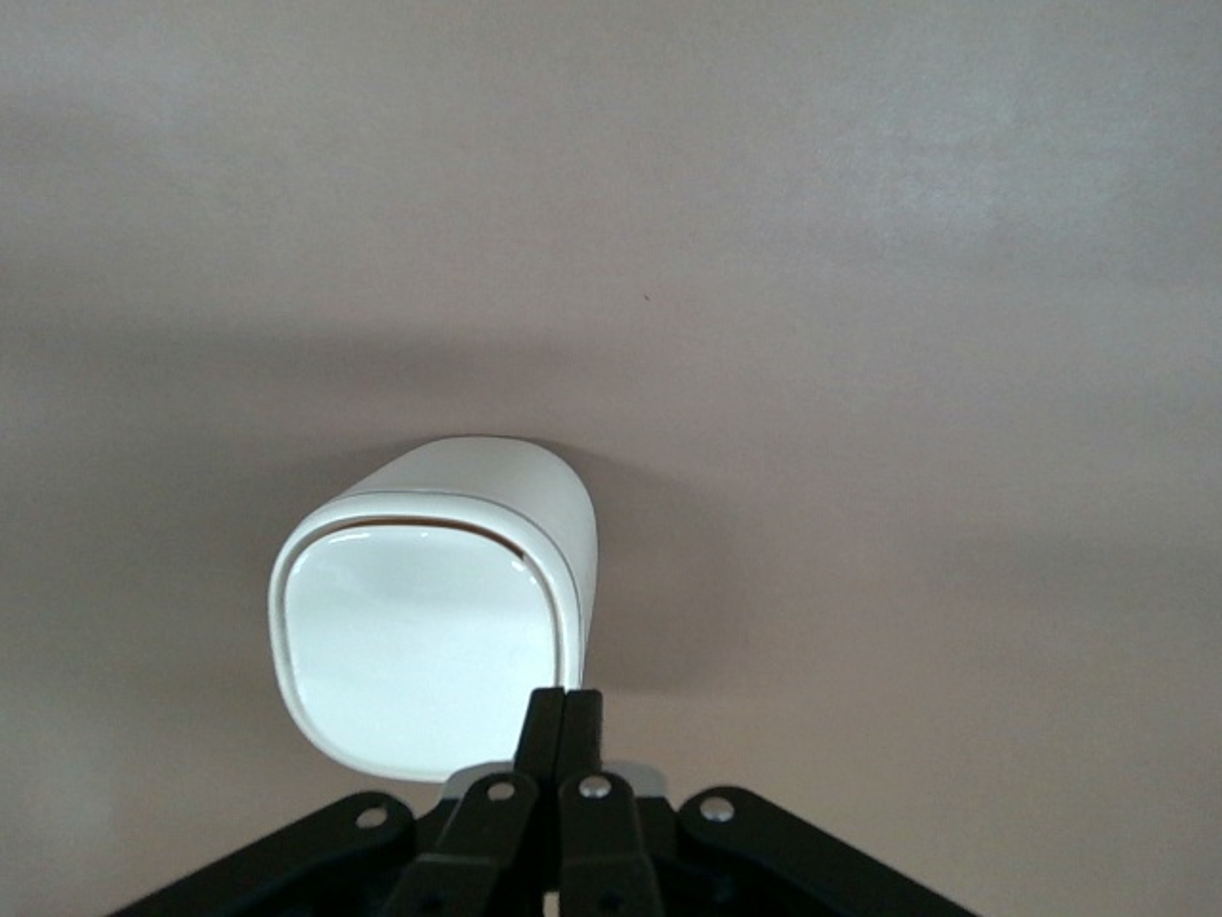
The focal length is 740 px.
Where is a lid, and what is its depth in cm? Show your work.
Position in the image: (417, 639)
Endpoints: (275, 649), (560, 649)
Span in pixels = 560 - 275 = 285 px
Actual span ≈ 11.8 cm
Distance = focal length × actual span / span in pixels = 740 × 11.8 / 285 = 30.6 cm
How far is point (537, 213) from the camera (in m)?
0.38
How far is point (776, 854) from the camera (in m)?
0.09
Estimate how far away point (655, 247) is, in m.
0.38
